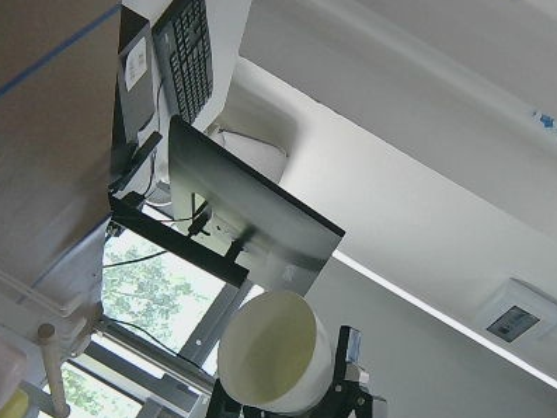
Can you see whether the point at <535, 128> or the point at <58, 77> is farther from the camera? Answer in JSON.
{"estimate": "point at <535, 128>"}
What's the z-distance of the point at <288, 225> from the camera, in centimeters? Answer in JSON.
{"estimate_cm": 104.4}
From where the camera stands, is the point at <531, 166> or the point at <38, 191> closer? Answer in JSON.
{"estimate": "point at <38, 191>"}
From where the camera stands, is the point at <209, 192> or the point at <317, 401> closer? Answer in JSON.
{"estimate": "point at <317, 401>"}
